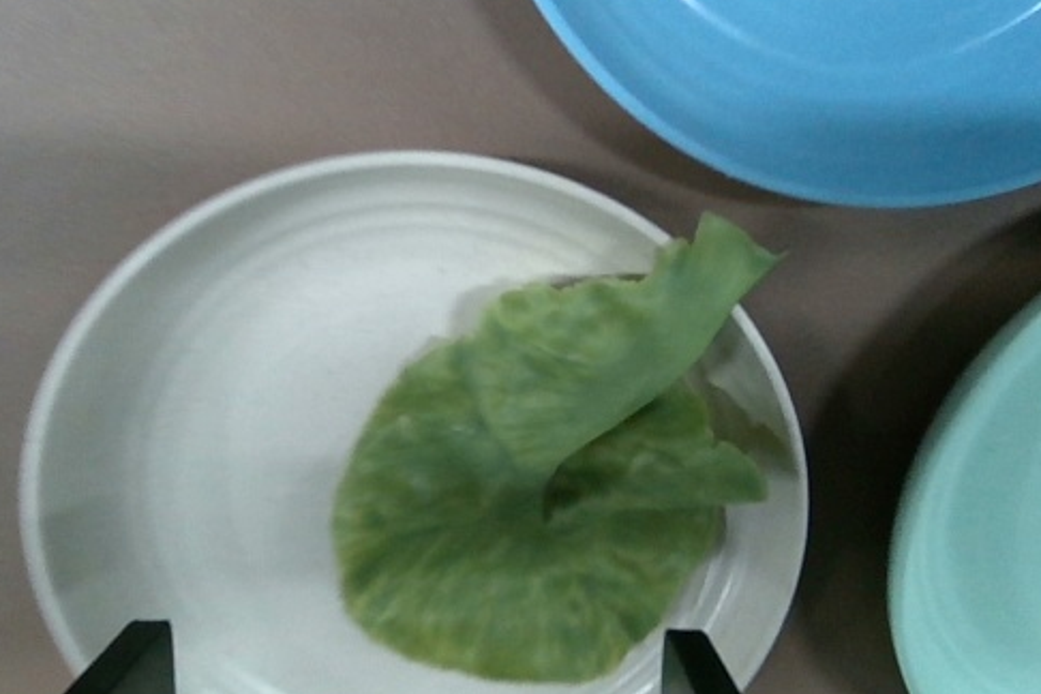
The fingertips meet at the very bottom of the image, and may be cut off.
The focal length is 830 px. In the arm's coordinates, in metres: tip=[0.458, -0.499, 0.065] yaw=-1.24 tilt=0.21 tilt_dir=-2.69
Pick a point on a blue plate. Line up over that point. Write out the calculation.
Blue plate: at (862, 18)
Spot straight below the gripper: (426, 522)
Error right in the image: about 0.104 m
Error up in the image: about 0.124 m
Image right, in the arm's axes = (cos(yaw), sin(yaw)) = (cos(-1.24), sin(-1.24)) = (0.325, -0.946)
Image up, in the arm's axes = (-sin(yaw), cos(yaw)) = (0.946, 0.325)
Move = error right * image right + error up * image up = 0.104 * (0.325, -0.946) + 0.124 * (0.946, 0.325) = (0.151, -0.058) m
New position = tip + move = (0.458, -0.499) + (0.151, -0.058) = (0.609, -0.557) m
Length of the move = sqrt(0.151^2 + (-0.058)^2) = 0.162 m
Lined up to begin with (within 0.02 m)? 0.162 >= 0.02, so no
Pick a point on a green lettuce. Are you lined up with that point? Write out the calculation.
Green lettuce: at (538, 485)
Spot straight below the gripper: (426, 522)
Error right in the image: about 0.029 m
Error up in the image: about 0.012 m
Image right, in the arm's axes = (cos(yaw), sin(yaw)) = (cos(-1.24), sin(-1.24)) = (0.325, -0.946)
Image up, in the arm's axes = (-sin(yaw), cos(yaw)) = (0.946, 0.325)
Move = error right * image right + error up * image up = 0.029 * (0.325, -0.946) + 0.012 * (0.946, 0.325) = (0.021, -0.024) m
New position = tip + move = (0.458, -0.499) + (0.021, -0.024) = (0.479, -0.523) m
Length of the move = sqrt(0.021^2 + (-0.024)^2) = 0.032 m
Lined up (within 0.02 m)? 0.032 >= 0.02, so no
